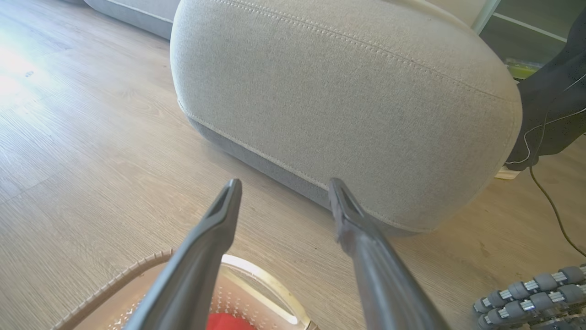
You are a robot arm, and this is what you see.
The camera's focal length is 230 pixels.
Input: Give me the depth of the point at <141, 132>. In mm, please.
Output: approx. 564 mm
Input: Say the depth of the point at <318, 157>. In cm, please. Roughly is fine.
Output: approx. 36 cm
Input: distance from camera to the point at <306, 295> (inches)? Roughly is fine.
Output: approx. 15 in
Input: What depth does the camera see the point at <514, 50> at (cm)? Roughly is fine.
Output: approx. 112 cm
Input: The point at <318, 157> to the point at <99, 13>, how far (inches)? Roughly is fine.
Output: approx. 56 in
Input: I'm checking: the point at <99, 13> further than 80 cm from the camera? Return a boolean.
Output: true
